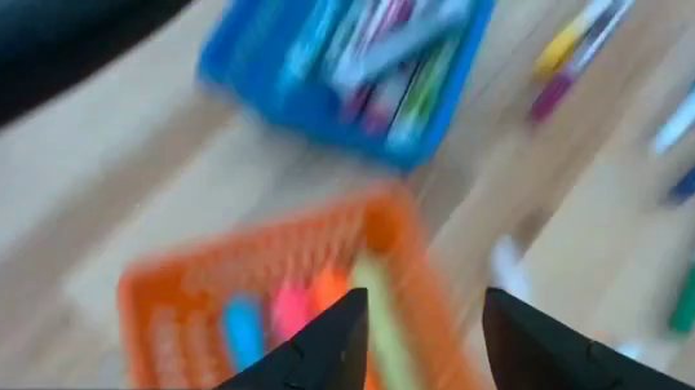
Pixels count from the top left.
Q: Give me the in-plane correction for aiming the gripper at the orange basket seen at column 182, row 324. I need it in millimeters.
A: 96 mm to the left and 37 mm down.
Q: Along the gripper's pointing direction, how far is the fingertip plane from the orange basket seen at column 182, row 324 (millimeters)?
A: That'd be 52 mm.
